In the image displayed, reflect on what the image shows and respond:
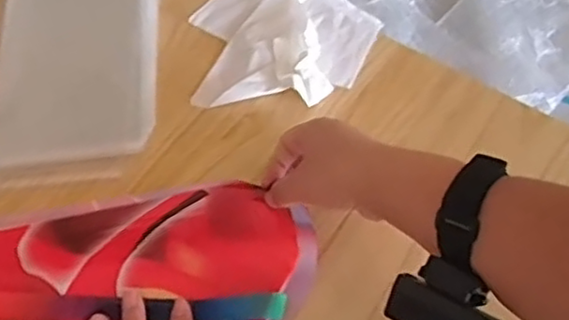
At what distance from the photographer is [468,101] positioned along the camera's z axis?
639mm

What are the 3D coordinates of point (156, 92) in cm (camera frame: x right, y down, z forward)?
(-12.1, -6.4, 64.4)

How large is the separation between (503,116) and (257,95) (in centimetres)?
23.6

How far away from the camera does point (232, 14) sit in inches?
27.74

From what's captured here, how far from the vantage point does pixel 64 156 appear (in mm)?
598

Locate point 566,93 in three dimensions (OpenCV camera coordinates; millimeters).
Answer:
(535, -126, 1248)

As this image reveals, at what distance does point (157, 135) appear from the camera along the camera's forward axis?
2.016ft

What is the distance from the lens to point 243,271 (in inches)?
21.32

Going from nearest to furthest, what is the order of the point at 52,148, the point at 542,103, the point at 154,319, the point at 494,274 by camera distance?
the point at 494,274
the point at 154,319
the point at 52,148
the point at 542,103

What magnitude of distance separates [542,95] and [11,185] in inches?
38.78

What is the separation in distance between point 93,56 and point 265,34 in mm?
169

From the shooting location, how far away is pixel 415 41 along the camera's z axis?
4.451 ft

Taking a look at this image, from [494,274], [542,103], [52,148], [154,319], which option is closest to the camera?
[494,274]

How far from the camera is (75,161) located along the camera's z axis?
0.596 metres

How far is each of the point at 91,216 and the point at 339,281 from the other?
0.693 ft

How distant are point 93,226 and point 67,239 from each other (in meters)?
0.023

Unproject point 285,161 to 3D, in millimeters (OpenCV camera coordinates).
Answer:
(1, 1, 564)

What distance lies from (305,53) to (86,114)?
0.208 m

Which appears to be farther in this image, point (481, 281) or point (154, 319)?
point (154, 319)

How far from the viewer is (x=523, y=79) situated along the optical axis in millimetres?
1265

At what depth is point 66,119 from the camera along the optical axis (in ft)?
2.005

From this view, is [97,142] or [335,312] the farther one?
[97,142]
